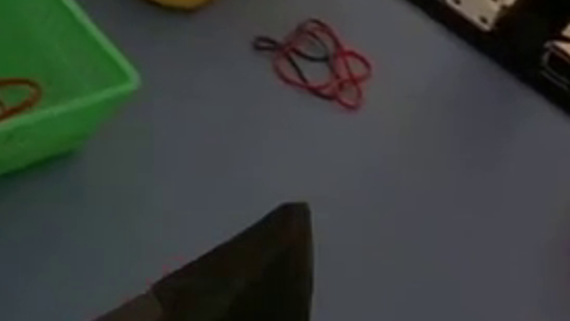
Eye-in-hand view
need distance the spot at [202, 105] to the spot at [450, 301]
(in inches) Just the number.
7.9

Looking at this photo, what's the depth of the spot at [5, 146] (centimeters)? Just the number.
33.5

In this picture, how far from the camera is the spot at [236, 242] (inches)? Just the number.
3.8

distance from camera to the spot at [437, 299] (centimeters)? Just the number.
41.7

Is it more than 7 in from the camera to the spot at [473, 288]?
yes

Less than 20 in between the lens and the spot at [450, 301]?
yes

